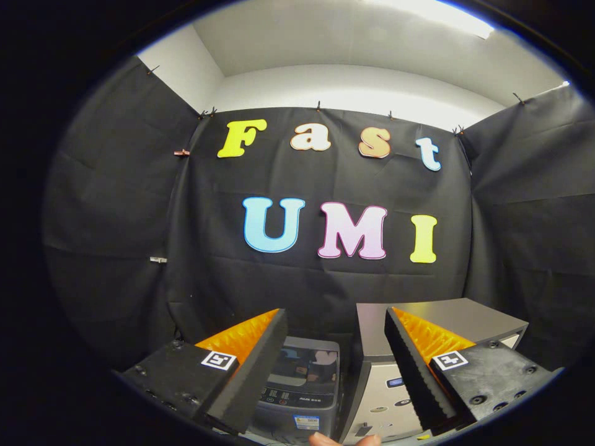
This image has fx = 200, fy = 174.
[request] Could you check which is nearer to the camera, the spot at x=305, y=90 or the spot at x=379, y=216?
[reply] The spot at x=379, y=216.
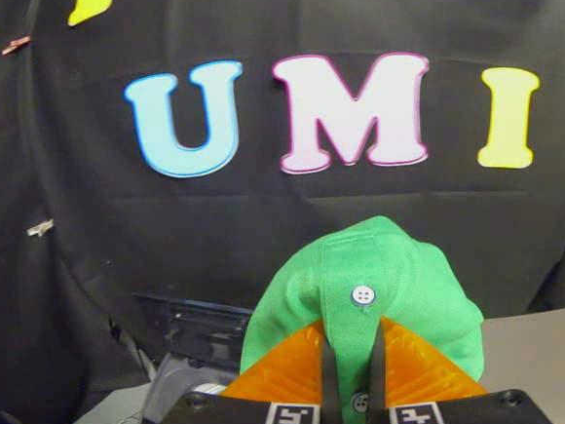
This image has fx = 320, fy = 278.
[request] Could you check which is nearer to the camera, the grey board at pixel x=553, y=375 or the open lid at pixel x=207, y=331?
[reply] The grey board.
